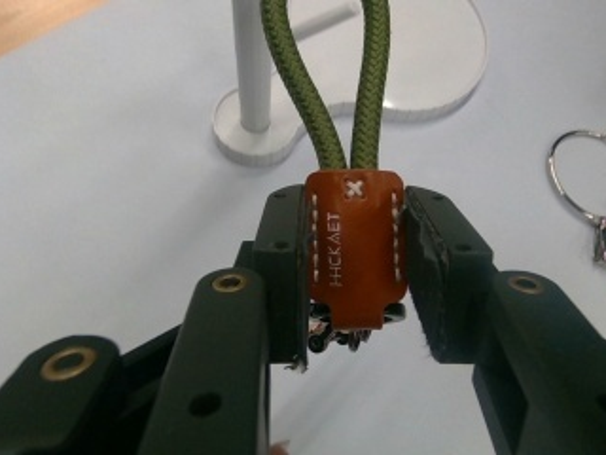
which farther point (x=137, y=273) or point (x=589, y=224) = point (x=589, y=224)
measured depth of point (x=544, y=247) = 28.7 centimetres
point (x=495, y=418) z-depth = 7.1 centimetres
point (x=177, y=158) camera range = 28.0 centimetres
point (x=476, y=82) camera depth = 31.6 centimetres
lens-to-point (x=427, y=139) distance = 30.8 centimetres
